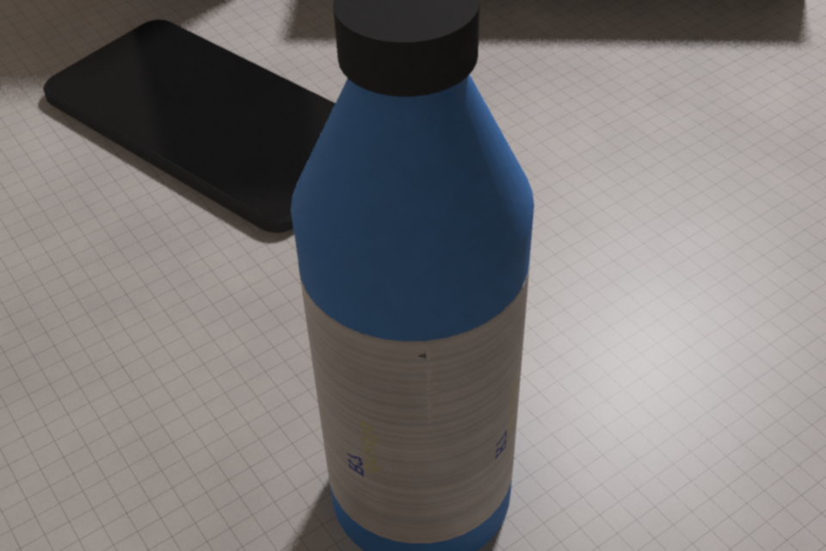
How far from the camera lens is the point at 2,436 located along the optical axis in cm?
36.2

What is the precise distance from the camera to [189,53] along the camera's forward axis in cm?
50.6

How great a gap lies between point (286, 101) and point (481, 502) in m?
0.237

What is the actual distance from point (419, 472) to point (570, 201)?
186 mm

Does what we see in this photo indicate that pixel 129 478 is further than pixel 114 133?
No

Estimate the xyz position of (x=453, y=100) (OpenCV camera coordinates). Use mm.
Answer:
(8, -37, 222)

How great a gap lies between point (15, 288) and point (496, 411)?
22.2cm

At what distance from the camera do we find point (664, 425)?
1.178 feet

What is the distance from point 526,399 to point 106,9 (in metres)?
0.326

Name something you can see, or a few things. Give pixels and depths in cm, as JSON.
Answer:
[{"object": "phone", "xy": [199, 116], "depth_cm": 47.2}]

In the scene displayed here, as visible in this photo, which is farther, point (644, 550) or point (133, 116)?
point (133, 116)

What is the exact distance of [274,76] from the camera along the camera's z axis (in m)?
0.492

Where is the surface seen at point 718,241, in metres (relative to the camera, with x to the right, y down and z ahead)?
(0.122, -0.014, 0.421)

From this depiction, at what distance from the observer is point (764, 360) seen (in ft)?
1.240

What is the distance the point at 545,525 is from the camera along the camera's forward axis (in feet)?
1.093

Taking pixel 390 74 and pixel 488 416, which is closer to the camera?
pixel 390 74

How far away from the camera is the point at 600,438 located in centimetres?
35.6

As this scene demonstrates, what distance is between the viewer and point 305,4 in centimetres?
55.0
